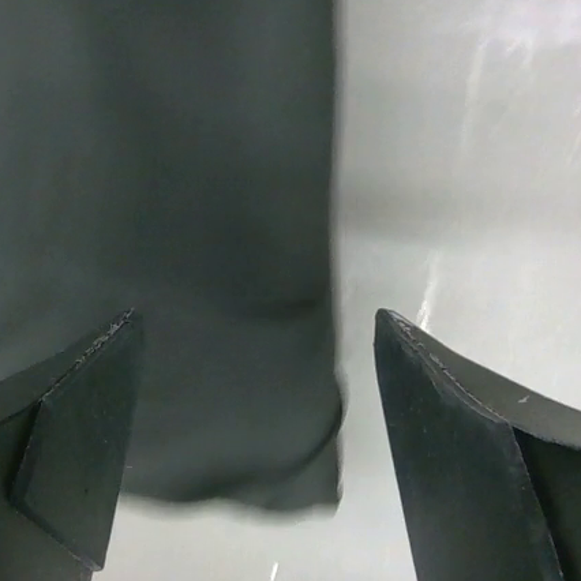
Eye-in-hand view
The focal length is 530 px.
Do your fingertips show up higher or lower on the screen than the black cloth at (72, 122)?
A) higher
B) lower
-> B)
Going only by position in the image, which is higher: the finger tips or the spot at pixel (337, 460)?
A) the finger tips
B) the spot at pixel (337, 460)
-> A)
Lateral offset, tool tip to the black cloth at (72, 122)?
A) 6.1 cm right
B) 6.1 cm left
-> B)
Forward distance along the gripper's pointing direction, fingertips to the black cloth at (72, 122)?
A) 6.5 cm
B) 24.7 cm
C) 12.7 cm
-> A)
